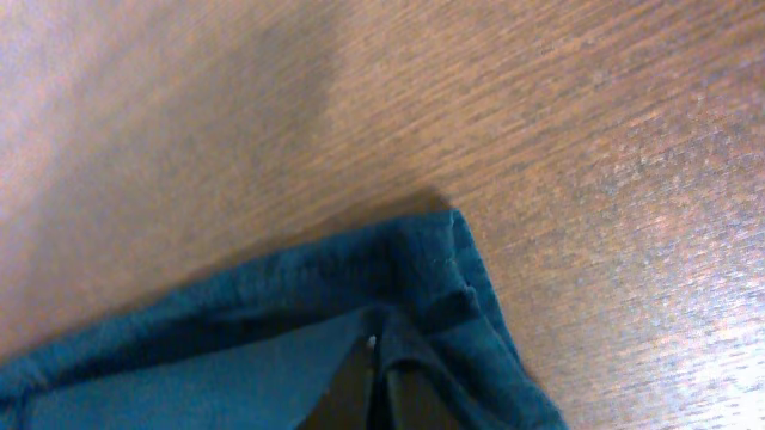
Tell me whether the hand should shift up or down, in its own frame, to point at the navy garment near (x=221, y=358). down
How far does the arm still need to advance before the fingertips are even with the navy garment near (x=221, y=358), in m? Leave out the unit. 0.054
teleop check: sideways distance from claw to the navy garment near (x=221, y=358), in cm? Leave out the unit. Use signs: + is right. -6.8
